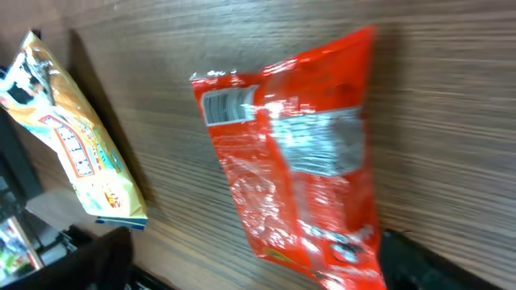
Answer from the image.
[INFO] claw tip to the packet at pixel (282, 113) distance: 6cm
